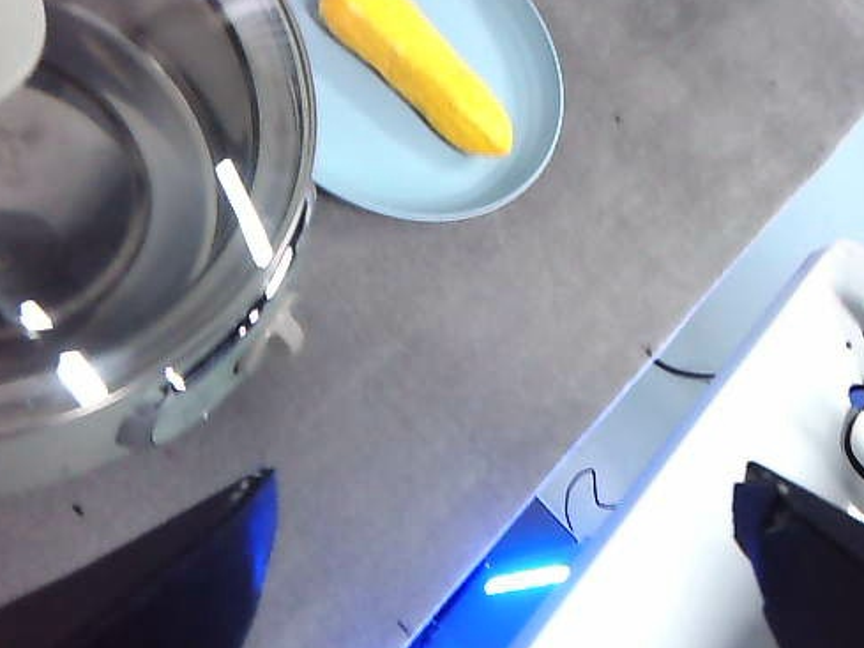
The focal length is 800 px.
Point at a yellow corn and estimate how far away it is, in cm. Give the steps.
Pixel: (414, 57)
Edges: (394, 87), (444, 37)
Span in the image = sqrt((444 - 394)^2 + (87 - 37)^2) = 71 px
Physical span: about 3.9 cm
Distance = focal length * physical span / span in the image = 800 * 3.9 / 71 = 43.9 cm
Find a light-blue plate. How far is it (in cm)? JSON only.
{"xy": [515, 136], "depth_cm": 48.5}
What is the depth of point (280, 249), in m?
0.280
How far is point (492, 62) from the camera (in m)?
0.495
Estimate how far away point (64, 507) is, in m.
0.349
